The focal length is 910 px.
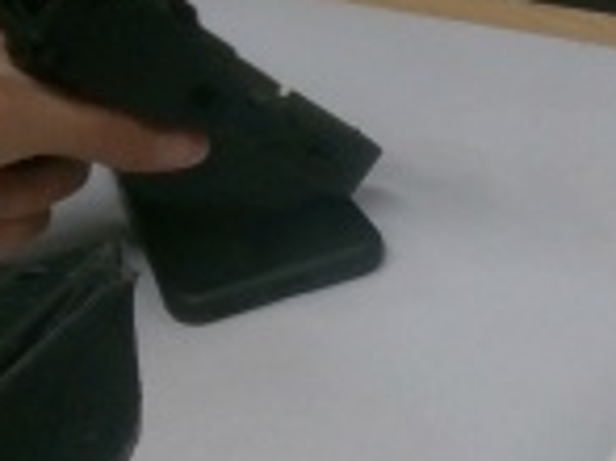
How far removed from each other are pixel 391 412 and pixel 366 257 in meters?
0.069

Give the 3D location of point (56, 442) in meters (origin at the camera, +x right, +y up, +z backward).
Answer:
(-0.021, -0.018, -0.081)

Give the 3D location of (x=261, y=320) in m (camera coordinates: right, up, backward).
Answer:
(-0.014, -0.030, -0.302)

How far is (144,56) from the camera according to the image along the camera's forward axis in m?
0.277

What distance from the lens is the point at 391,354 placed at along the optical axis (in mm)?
278

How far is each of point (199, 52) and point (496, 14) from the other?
0.334 metres

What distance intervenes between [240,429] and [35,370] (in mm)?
189

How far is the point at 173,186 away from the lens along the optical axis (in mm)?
365

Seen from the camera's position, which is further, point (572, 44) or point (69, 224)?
point (572, 44)

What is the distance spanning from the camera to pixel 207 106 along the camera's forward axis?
0.961 ft

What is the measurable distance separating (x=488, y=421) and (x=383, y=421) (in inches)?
1.15

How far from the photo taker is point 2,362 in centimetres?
7.5

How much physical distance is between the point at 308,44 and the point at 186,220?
19.7cm

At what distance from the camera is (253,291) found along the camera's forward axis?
0.996 feet

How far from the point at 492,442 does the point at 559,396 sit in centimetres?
2.6

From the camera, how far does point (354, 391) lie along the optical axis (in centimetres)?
26.6

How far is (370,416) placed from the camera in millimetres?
256

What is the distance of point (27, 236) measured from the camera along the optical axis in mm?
326

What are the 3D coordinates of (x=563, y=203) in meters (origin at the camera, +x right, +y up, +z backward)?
(0.097, 0.010, -0.337)
